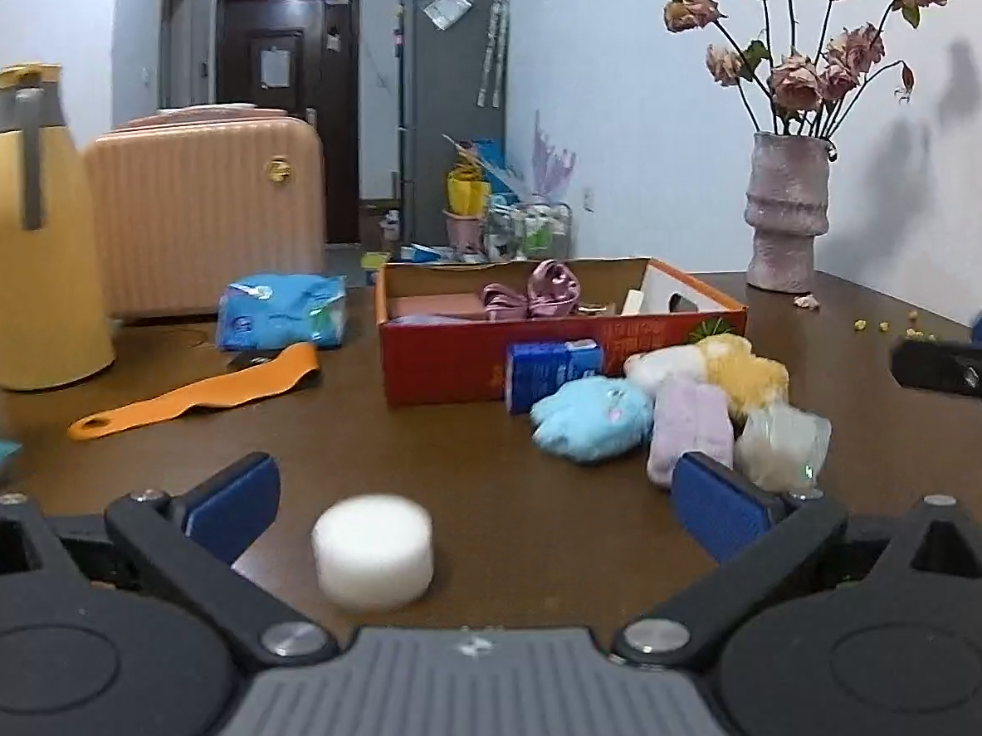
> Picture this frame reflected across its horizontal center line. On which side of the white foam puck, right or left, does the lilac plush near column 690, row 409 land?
right
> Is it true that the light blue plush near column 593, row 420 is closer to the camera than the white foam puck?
no
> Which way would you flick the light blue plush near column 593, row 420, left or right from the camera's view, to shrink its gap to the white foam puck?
left
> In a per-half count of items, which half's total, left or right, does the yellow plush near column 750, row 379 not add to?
left
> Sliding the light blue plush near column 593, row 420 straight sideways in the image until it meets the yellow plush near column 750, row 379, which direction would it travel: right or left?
right
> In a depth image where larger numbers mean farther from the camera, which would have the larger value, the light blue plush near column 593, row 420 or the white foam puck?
the light blue plush
